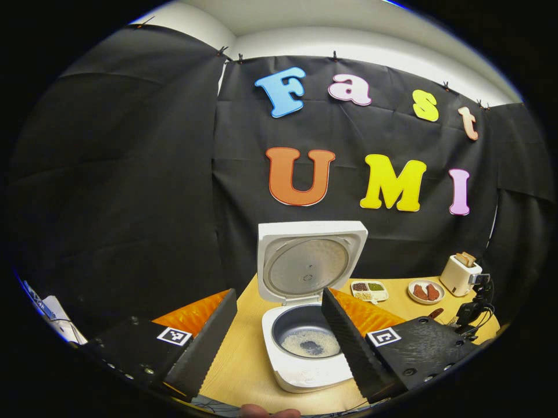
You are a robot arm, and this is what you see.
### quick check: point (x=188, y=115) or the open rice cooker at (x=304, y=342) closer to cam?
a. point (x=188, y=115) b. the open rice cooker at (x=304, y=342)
b. the open rice cooker at (x=304, y=342)

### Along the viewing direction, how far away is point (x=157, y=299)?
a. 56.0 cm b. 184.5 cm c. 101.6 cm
a. 56.0 cm

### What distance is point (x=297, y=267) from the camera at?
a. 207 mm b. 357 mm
b. 357 mm

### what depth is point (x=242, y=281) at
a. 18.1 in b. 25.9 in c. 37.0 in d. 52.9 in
c. 37.0 in

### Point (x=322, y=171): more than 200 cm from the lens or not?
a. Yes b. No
b. No

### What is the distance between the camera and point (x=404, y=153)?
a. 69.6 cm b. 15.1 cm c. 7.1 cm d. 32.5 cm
a. 69.6 cm

